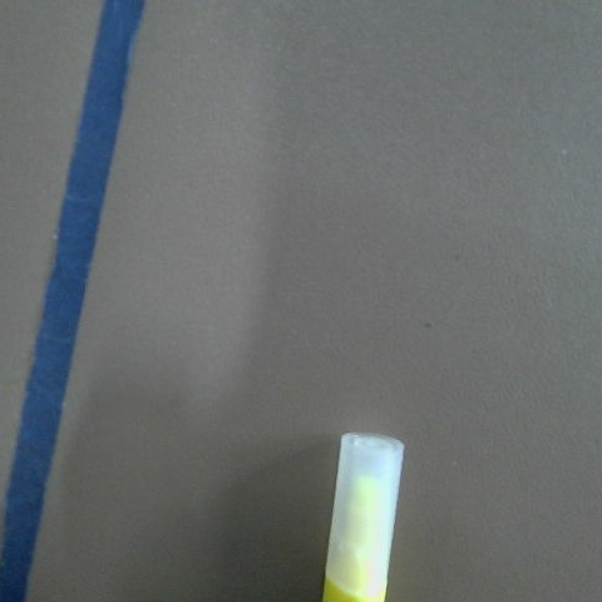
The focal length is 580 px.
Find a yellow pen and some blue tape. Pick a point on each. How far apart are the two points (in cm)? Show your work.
Yellow pen: at (370, 458), depth ~ 14.4 cm
Blue tape: at (92, 159), depth ~ 14.8 cm
Offset in the image plane ~ 10.3 cm
Depth offset = 14.8 - 14.4 = 0.4 cm
Total distance = sqrt(offset in the image plane**2 + depth offset**2) = sqrt(10.3**2 + 0.4**2) = 10.3 cm
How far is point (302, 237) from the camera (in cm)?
14.9
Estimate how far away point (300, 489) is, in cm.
15.3
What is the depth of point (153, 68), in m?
0.147
